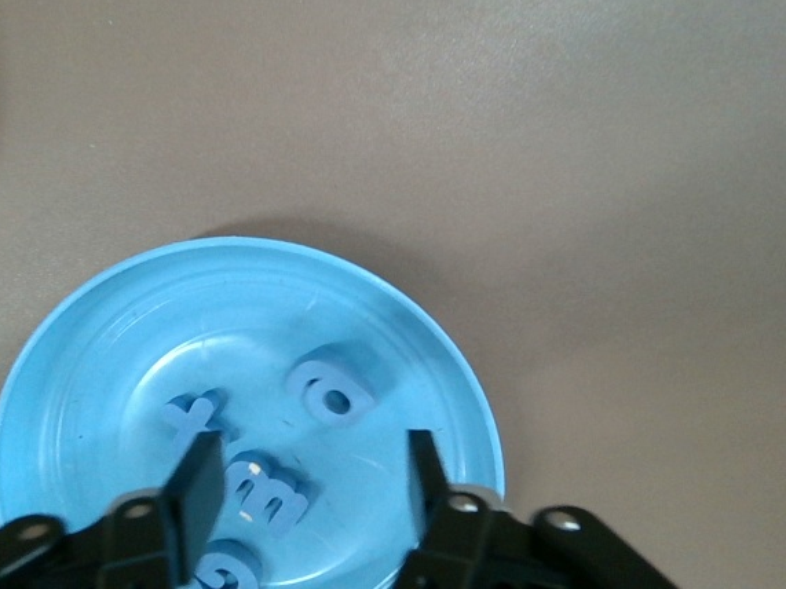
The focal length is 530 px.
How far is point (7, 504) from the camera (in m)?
0.209
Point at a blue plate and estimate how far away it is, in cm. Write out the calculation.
Pixel: (212, 324)
Endpoints: (21, 354), (503, 467)
Apparent size = √((503 - 21)² + (467 - 354)²) = 495 px
Real size ≈ 18.5 cm
Distance = focal length × real size / apparent size = 530 × 18.5 / 495 = 19.8 cm
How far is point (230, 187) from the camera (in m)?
0.214
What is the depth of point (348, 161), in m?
0.211
